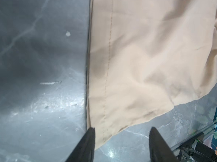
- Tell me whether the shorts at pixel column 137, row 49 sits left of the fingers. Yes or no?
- no
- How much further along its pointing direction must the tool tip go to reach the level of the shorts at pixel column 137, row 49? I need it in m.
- 0.103 meters or so.
